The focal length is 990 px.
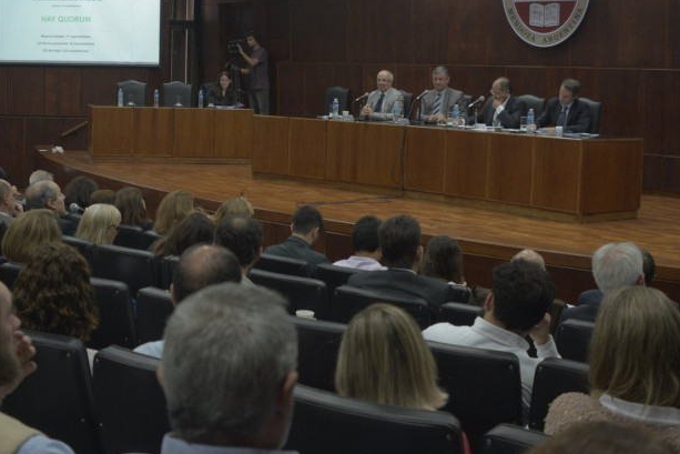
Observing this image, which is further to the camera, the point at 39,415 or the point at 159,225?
the point at 159,225

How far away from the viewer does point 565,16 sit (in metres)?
10.1

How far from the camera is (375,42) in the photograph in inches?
472

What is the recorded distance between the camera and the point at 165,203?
539 centimetres

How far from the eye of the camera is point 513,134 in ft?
26.4

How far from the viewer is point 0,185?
5.53 metres

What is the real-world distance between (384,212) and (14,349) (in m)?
6.28

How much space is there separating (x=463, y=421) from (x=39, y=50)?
11418 mm

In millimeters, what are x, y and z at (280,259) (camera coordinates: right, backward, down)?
(-286, -4711, 153)

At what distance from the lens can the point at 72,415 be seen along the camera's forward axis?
2.50 meters

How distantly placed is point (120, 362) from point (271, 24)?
1129 cm

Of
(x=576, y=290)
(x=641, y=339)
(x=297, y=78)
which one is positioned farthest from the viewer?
(x=297, y=78)

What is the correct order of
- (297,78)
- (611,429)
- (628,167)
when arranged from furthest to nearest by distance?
(297,78), (628,167), (611,429)

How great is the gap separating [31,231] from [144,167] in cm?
751

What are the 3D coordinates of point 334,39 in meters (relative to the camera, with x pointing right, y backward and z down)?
(-0.07, -12.44, -2.37)

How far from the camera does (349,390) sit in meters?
2.29

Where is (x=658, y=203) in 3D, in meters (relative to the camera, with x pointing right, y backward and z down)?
(2.94, -9.35, -0.22)

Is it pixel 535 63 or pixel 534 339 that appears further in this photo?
pixel 535 63

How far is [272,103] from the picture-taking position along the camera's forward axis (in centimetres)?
1337

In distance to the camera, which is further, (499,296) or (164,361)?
(499,296)

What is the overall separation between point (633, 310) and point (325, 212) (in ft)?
18.4

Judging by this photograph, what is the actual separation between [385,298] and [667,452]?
2.77 meters

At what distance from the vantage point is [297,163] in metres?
9.82
